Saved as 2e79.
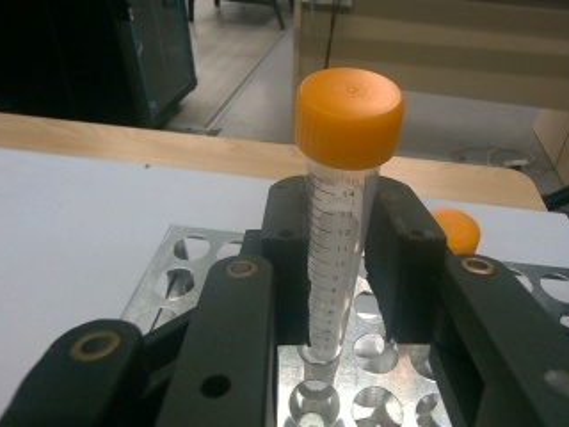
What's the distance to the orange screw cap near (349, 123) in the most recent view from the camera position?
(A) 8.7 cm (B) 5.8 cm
(B) 5.8 cm
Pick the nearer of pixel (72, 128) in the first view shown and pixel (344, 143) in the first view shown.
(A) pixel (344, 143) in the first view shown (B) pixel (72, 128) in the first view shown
(A) pixel (344, 143) in the first view shown
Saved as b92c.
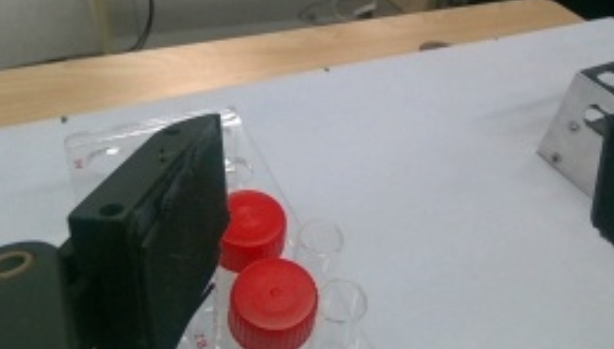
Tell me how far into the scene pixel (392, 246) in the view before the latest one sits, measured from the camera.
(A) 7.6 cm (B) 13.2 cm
(A) 7.6 cm
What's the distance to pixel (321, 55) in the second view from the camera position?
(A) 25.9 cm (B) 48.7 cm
(B) 48.7 cm
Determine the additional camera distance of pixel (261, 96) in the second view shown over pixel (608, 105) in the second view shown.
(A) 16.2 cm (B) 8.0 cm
(B) 8.0 cm
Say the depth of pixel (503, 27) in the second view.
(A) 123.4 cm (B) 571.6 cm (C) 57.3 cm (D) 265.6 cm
(C) 57.3 cm
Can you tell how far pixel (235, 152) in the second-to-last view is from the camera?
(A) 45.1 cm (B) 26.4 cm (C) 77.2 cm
(A) 45.1 cm
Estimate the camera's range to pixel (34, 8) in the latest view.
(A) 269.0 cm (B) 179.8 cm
(B) 179.8 cm
